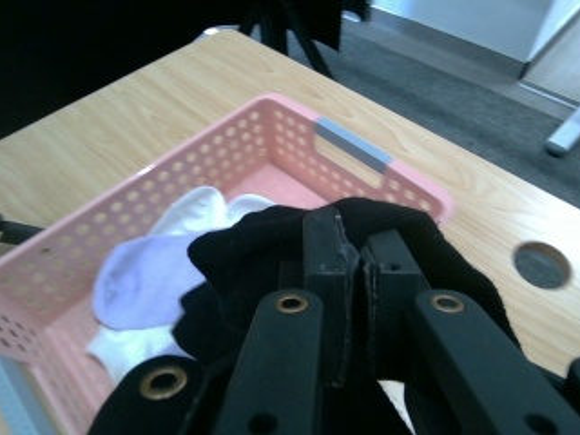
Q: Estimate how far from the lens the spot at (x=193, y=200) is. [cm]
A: 37.5 cm
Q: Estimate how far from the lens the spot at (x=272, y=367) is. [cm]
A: 5.5 cm
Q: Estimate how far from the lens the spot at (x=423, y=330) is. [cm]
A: 6.6 cm
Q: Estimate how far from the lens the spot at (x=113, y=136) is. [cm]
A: 48.2 cm
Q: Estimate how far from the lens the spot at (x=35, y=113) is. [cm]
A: 100.7 cm
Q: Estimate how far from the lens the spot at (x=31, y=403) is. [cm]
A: 23.5 cm
